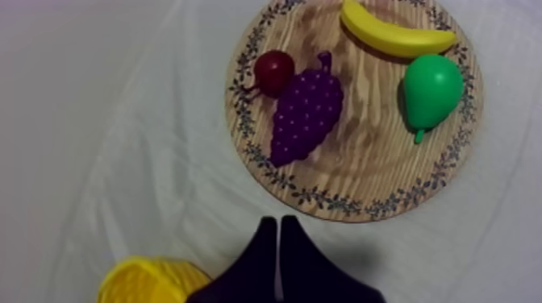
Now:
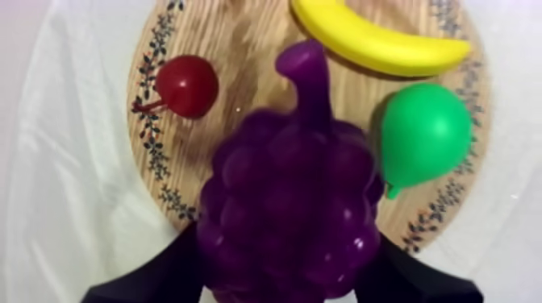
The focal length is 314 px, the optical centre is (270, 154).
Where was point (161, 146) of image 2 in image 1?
[250, 113]
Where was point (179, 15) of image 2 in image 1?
[267, 28]
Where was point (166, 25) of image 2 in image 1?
[258, 34]
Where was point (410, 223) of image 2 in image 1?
[435, 162]
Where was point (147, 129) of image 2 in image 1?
[240, 101]
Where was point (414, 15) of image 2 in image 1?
[419, 23]
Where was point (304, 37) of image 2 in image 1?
[350, 41]
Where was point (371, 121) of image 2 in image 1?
[398, 89]
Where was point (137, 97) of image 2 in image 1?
[234, 79]
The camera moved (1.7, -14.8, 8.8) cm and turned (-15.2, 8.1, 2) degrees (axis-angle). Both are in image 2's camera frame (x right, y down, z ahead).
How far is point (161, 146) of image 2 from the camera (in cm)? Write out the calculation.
Match in image 1: (250, 113)
Lens distortion: small
Without the rotation = (250, 113) rotated by (15.2, -8.1, -2) degrees = (198, 23)
Shift in y = 23 - 146 = -123 px
Pixels from centre = 23 - 154 = -131 px
Depth = (focal length · move down - pixels from centre · move ahead) / shift = (314 · (-14.8) - (-131) · 8.8) / (-123) = (-4647.2 - (-1152.8)) / (-123) = -3494.4 / (-123) = 28.4 cm
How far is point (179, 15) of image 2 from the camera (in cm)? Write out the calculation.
Match in image 1: (267, 28)
Lens distortion: too large to triangulate
Depth by eye ≈ 26.2 cm
